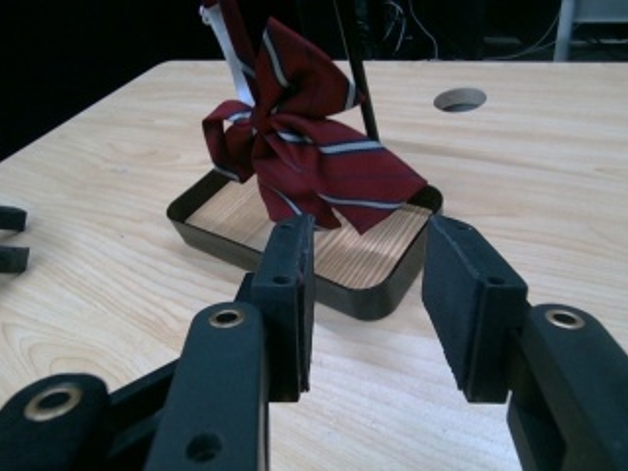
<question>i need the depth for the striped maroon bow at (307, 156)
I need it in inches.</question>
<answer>approximately 9.8 inches</answer>
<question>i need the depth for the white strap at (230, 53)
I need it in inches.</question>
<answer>approximately 9.4 inches</answer>
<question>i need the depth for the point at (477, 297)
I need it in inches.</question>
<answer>approximately 2.9 inches</answer>
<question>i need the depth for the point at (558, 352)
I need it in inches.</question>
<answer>approximately 2.4 inches</answer>
